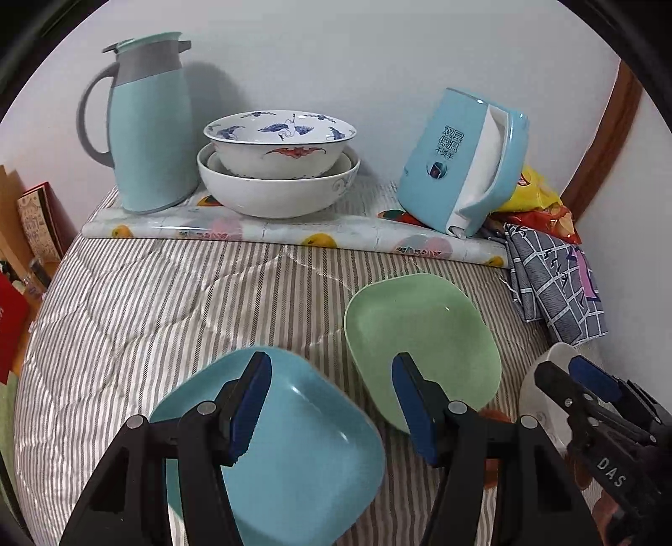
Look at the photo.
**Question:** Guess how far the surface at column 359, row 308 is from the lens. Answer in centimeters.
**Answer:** 22.8 centimeters

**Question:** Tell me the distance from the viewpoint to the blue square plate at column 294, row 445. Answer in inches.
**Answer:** 6.2 inches

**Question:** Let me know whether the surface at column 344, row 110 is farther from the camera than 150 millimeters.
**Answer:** Yes

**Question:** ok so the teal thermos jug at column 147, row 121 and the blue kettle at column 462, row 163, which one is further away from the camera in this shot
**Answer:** The blue kettle

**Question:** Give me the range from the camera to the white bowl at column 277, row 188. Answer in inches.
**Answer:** 8.5 inches

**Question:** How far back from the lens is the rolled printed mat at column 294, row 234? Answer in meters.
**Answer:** 0.265 meters

